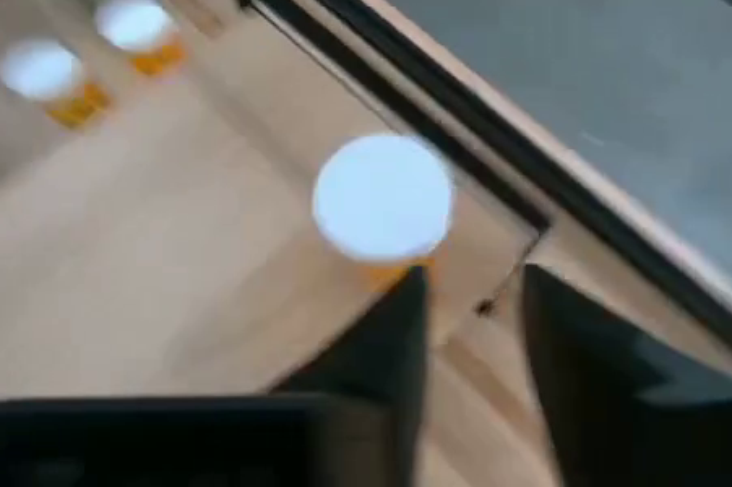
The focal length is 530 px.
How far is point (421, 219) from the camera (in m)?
0.165
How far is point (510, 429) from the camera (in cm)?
33.8
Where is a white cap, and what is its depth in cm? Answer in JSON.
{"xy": [383, 189], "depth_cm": 17.0}
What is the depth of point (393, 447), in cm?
6.0
